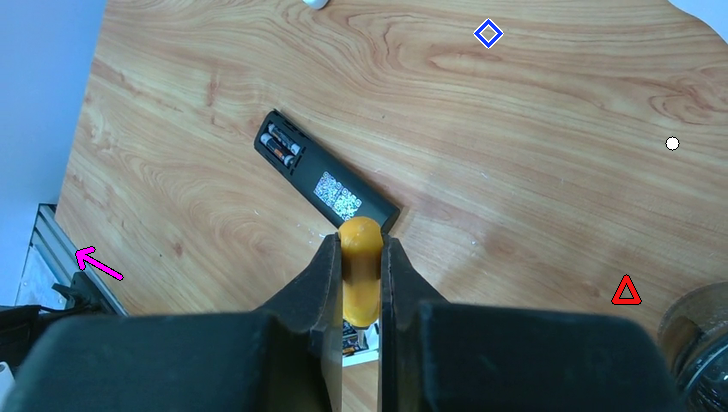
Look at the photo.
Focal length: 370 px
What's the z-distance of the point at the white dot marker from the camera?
Roughly 0.172 meters

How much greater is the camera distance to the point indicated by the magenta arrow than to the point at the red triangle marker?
Roughly 0.351 meters

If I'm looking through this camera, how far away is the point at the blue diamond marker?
Roughly 0.224 meters

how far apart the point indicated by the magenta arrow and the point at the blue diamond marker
Roughly 0.601 meters

